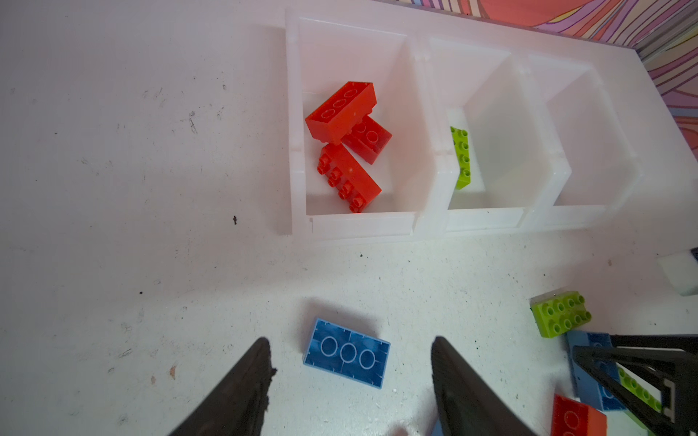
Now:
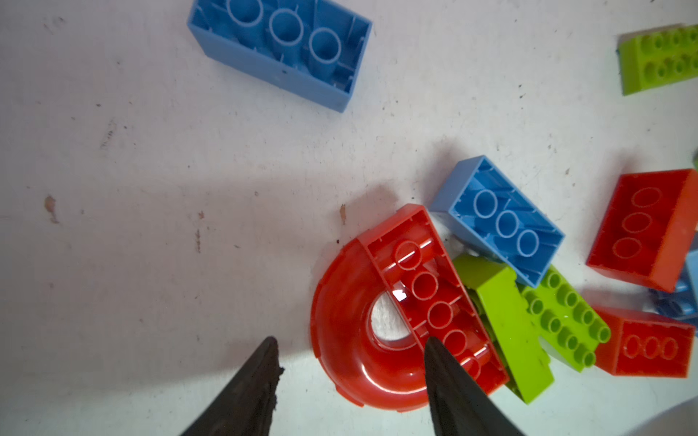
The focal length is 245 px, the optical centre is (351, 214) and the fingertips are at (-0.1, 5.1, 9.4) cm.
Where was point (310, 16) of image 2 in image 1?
[359, 344]
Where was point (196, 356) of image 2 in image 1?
out of view
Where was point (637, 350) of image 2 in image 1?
out of view
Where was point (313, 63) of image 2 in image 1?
[361, 370]
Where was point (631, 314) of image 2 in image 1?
out of view
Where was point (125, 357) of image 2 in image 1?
out of view
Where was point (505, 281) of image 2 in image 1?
out of view
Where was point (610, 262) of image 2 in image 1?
out of view
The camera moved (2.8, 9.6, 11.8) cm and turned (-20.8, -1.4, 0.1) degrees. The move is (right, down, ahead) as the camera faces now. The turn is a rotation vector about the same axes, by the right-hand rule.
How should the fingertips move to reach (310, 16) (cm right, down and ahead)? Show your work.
Same point in image 1: (359, 344)
Lens distortion: small, but non-square pixels can throw off triangulation
Depth ~ 10.1 cm
Right of the camera ~ -1.7 cm
Down from the camera ~ -7.6 cm
From the fingertips = (right, down, depth) - fingertips = (-1.7, -7.6, 10.1) - (-0.1, 5.1, 9.4) = (-1.6, -12.7, 0.7) cm
Between the fingers? no
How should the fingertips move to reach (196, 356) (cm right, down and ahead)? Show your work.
Same point in image 1: out of view, so can't triangulate
Depth ~ 11.5 cm
Right of the camera ~ -7.3 cm
Down from the camera ~ 6.3 cm
From the fingertips = (right, down, depth) - fingertips = (-7.3, 6.3, 11.5) - (-0.1, 5.1, 9.4) = (-7.2, 1.2, 2.1) cm
Between the fingers? no
